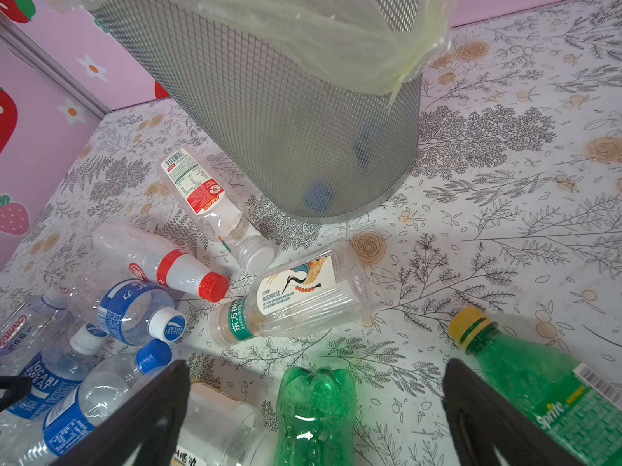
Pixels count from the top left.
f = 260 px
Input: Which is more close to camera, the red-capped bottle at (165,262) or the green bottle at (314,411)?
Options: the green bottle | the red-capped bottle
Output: the green bottle
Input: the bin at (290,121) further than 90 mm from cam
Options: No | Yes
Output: Yes
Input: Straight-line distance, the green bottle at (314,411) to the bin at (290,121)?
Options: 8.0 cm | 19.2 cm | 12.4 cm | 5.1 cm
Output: 19.2 cm
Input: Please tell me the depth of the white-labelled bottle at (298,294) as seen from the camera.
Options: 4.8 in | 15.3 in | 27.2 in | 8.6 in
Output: 8.6 in
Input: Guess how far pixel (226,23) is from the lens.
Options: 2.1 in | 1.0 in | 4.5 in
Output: 4.5 in
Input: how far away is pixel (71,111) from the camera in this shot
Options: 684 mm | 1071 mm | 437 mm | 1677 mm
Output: 684 mm
